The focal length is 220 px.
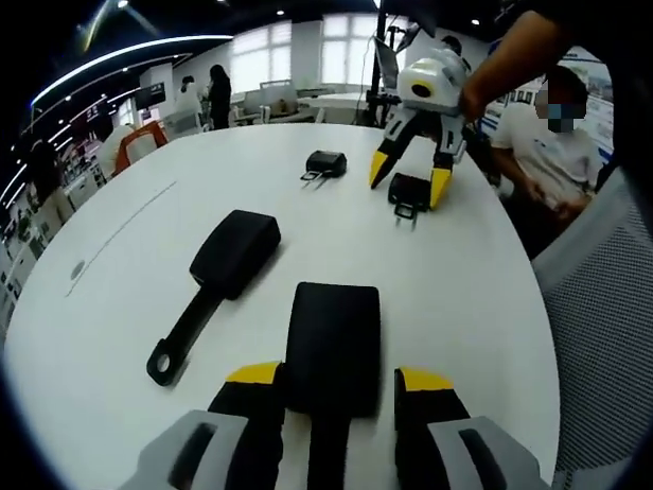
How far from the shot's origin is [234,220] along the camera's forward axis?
19.7 cm

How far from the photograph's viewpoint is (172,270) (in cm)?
19.2

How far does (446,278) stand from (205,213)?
29.4cm

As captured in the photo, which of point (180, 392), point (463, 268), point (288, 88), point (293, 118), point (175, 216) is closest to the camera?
point (180, 392)

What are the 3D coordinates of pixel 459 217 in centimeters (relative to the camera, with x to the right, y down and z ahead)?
(17.3, -3.9, 25.8)

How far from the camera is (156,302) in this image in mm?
161

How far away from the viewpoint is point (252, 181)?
33.5cm

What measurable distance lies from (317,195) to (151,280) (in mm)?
226

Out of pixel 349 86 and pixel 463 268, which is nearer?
pixel 463 268

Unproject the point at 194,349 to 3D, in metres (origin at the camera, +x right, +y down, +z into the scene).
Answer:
(-0.098, 0.074, 0.132)

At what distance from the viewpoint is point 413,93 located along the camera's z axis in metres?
0.216

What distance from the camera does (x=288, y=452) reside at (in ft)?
0.274

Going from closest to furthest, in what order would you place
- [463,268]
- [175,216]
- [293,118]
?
[463,268] → [175,216] → [293,118]

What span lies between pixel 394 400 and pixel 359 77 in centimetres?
479.8

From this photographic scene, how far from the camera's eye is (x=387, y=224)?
242mm

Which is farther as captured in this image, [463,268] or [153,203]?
[153,203]

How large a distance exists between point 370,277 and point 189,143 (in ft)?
2.845

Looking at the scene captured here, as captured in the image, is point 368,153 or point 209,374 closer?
point 209,374

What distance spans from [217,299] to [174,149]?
0.838 meters

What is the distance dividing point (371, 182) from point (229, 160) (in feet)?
1.057

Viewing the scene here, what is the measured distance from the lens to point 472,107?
8.57 inches

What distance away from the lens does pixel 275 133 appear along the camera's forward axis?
61.5cm

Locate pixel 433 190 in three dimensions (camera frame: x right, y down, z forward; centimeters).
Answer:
(13.0, -7.0, 25.2)
